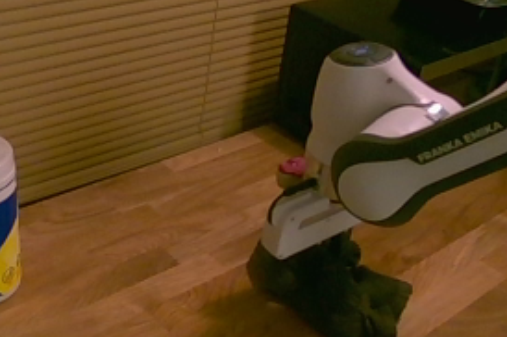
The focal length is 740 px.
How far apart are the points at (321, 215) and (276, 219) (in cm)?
6.4
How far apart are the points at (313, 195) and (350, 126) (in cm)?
11.2
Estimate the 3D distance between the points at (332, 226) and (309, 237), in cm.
3.5
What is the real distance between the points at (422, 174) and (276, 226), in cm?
22.8
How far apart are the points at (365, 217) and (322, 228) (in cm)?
18.1
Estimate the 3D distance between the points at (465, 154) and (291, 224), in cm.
26.0
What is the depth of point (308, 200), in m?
0.870
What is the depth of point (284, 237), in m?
0.874
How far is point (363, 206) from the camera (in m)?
0.720
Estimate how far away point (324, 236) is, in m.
0.919
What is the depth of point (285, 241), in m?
0.880
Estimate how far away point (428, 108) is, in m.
0.756
